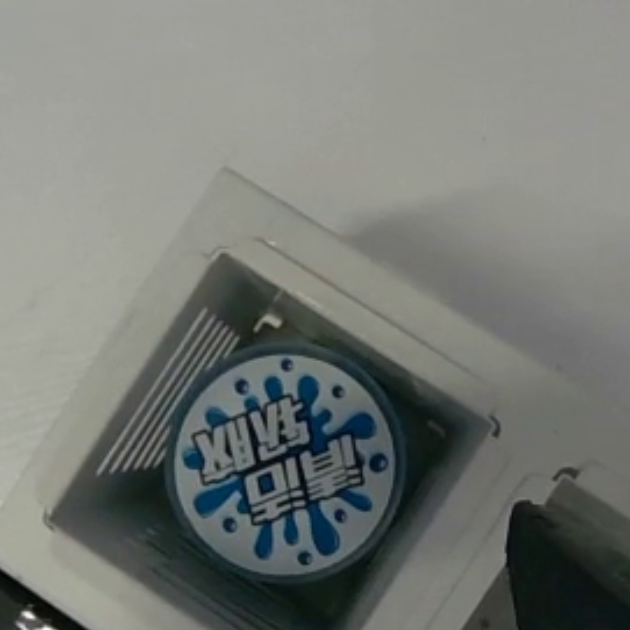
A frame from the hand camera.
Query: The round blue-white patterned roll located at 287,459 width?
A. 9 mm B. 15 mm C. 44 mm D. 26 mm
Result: C
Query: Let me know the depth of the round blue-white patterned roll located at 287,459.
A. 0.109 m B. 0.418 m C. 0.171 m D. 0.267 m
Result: C
